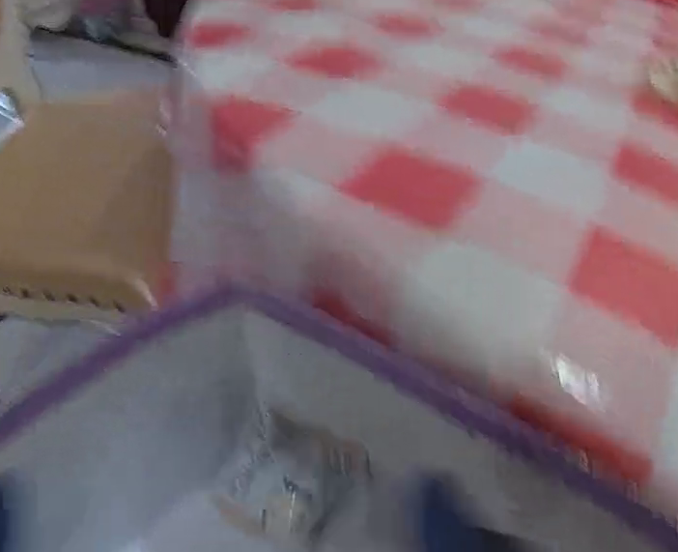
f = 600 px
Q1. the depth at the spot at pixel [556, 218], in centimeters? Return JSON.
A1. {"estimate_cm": 27.0}

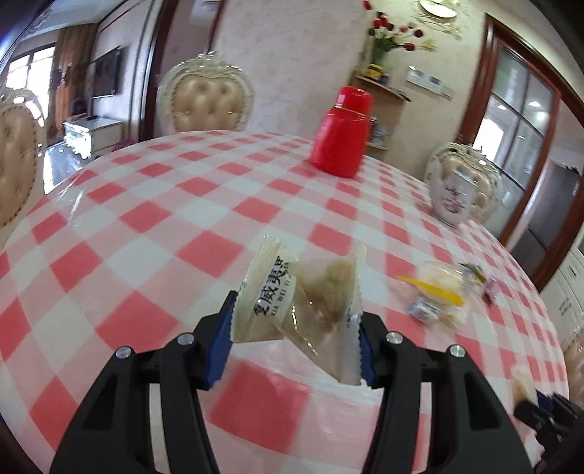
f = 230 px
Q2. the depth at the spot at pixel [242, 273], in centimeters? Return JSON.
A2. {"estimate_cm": 21.4}

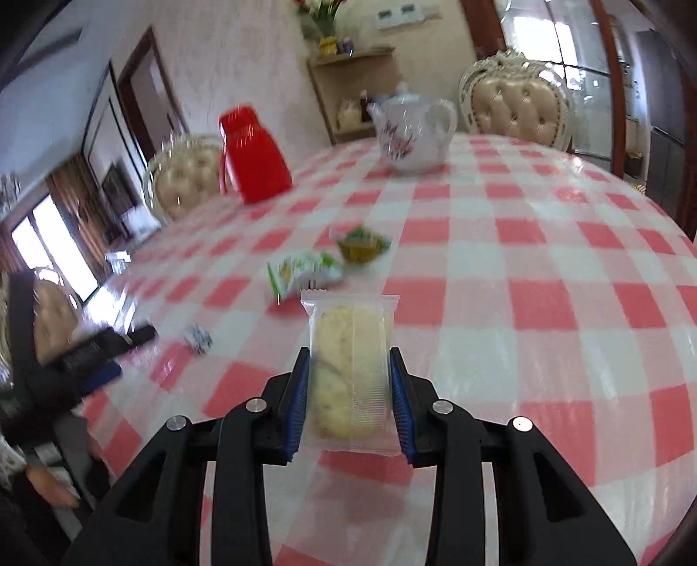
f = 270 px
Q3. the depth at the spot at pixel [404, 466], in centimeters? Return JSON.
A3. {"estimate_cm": 12.1}

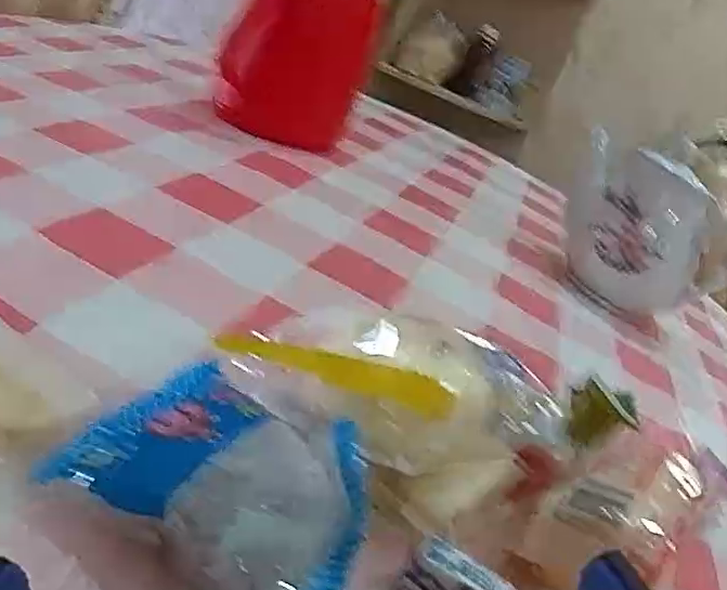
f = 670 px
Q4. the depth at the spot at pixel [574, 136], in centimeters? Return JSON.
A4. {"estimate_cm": 145.0}

